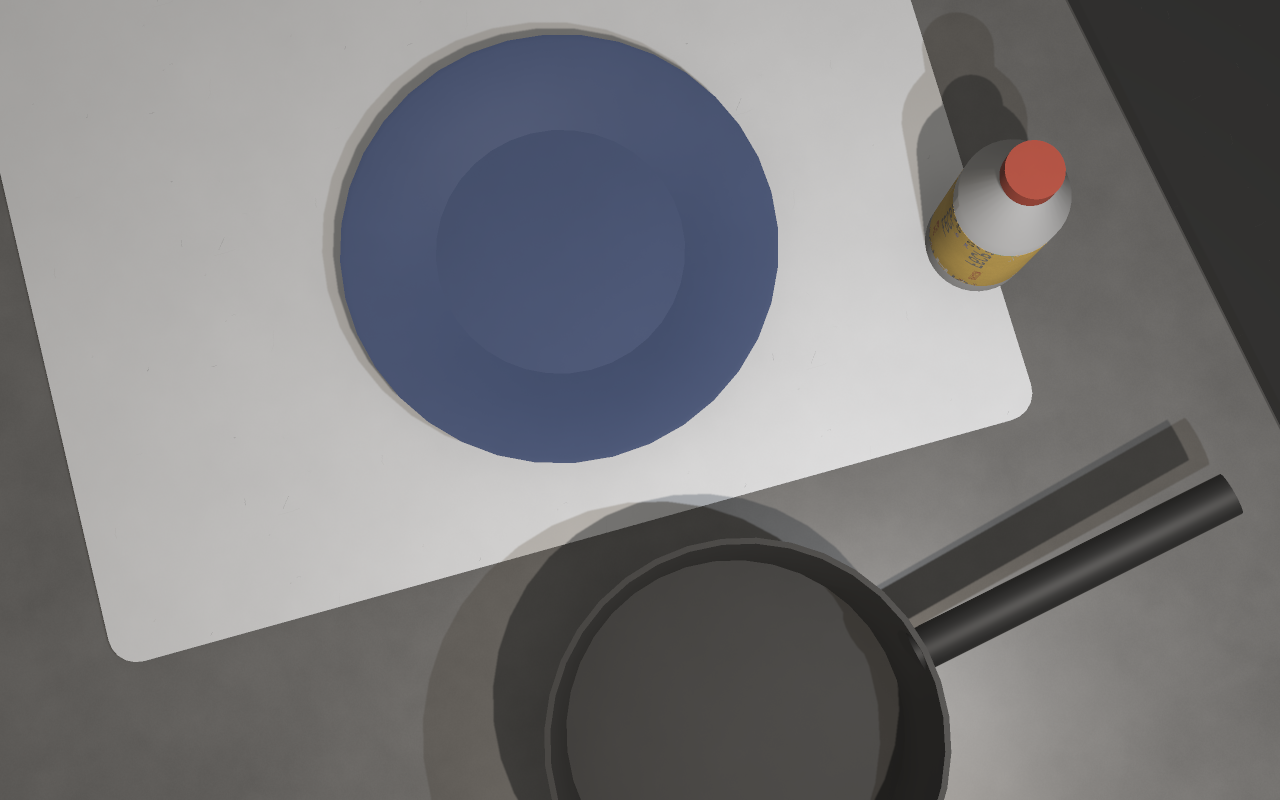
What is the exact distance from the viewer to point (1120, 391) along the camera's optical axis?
983mm

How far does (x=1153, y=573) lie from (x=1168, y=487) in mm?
50

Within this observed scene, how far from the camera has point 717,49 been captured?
3.314 ft

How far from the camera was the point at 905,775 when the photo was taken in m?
0.933

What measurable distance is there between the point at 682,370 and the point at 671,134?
0.454ft

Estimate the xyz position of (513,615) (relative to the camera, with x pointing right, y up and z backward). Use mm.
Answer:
(-71, -121, -966)

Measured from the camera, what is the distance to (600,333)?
982mm

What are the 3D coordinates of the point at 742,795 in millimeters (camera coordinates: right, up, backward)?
(57, -218, -948)

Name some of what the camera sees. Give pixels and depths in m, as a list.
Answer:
- plate (559, 248): 0.989 m

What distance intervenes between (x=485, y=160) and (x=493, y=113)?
0.027 m

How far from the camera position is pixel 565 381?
977 mm

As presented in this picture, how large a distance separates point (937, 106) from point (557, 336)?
260mm

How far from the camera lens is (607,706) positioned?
0.955 m

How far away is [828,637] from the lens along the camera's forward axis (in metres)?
0.960

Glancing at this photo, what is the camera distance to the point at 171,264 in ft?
3.257
